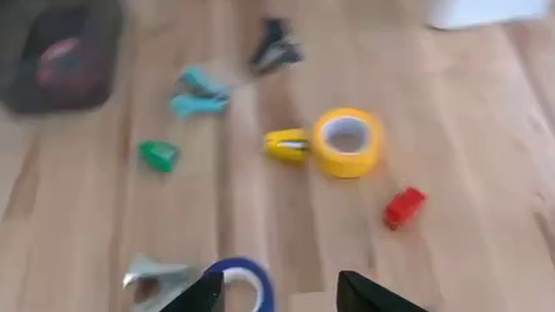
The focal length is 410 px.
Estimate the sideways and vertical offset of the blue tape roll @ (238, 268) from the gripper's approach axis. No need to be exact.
left 18 millimetres, then down 92 millimetres
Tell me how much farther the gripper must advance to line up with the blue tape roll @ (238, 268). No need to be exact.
approx. 183 millimetres
